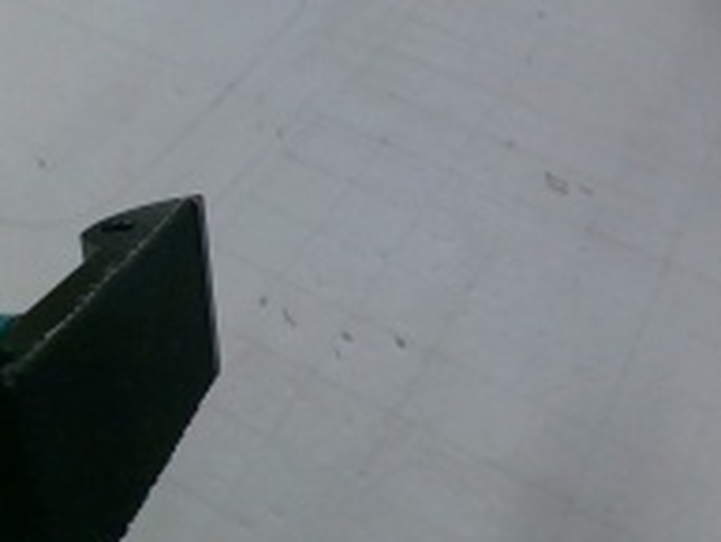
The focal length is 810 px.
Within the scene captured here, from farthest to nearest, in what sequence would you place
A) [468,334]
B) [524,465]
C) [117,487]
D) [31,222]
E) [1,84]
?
[1,84] → [31,222] → [468,334] → [524,465] → [117,487]

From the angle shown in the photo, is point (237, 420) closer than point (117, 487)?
No

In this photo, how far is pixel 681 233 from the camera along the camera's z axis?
23.7 cm

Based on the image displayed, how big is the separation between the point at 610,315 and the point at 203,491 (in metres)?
0.11

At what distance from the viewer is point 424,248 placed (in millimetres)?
235

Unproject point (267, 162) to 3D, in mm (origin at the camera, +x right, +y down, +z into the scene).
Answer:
(-28, -34, 254)

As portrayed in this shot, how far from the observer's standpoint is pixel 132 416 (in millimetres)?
87

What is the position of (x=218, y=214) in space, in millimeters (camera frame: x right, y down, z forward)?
(-40, -17, 243)

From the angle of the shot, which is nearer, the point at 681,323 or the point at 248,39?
the point at 681,323

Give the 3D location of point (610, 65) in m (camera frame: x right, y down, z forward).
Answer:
(0.090, -0.074, 0.280)

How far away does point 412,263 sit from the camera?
23.2 cm

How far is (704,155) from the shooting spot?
255 mm

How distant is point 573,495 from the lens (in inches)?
7.63

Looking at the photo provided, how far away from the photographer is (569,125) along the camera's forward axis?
263 millimetres

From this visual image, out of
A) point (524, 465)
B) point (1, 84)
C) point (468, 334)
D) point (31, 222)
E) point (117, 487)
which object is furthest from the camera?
point (1, 84)

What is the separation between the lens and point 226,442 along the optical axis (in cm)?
20.4

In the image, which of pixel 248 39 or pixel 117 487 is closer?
pixel 117 487

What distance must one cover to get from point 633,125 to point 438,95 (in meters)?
0.07

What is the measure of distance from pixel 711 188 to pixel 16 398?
229mm

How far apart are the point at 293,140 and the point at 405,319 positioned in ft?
0.24

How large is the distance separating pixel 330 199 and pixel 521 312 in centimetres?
6.6

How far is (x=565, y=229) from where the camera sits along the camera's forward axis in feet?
0.78

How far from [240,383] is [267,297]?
0.084ft
